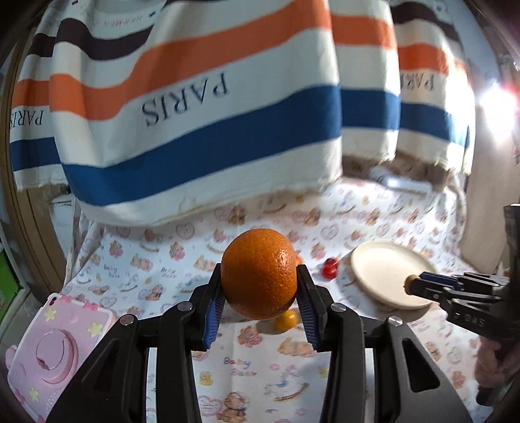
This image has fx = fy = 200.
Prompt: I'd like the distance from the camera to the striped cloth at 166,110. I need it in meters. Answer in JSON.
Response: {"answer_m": 0.216}

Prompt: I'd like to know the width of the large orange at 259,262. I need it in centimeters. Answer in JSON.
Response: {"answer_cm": 3.7}

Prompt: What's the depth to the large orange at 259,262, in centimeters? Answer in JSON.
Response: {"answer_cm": 9.1}

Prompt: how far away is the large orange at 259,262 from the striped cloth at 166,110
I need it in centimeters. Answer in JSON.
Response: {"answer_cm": 23.7}

